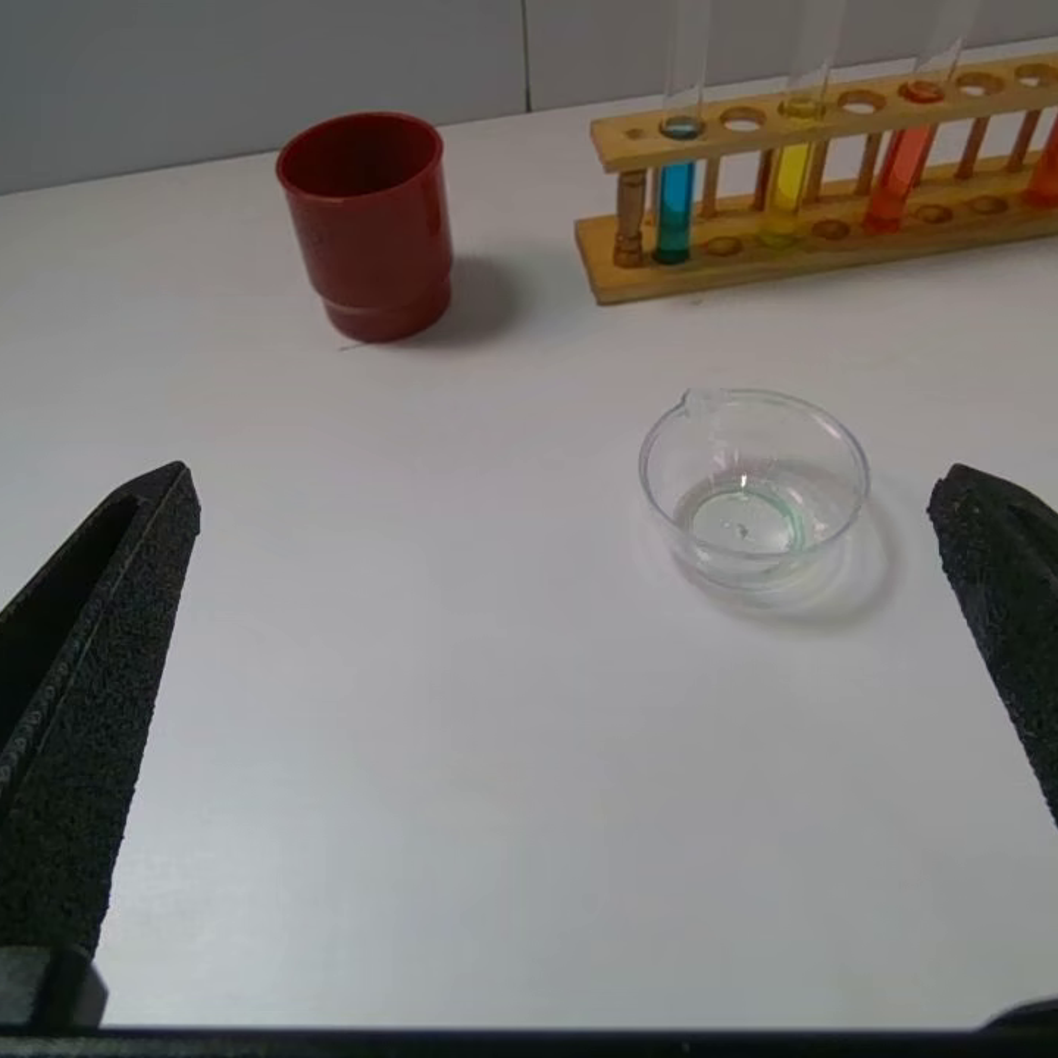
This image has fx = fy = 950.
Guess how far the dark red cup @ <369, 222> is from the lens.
443 mm.
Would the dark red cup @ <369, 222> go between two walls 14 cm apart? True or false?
True.
